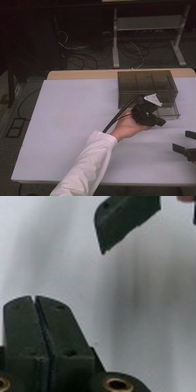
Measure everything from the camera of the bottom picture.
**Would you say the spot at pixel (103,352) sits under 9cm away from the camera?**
no

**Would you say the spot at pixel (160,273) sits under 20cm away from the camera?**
no

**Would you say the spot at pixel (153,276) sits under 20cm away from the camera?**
no

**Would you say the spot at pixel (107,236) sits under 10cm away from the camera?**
no

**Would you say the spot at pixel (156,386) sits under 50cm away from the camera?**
yes

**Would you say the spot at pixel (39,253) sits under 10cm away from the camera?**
no

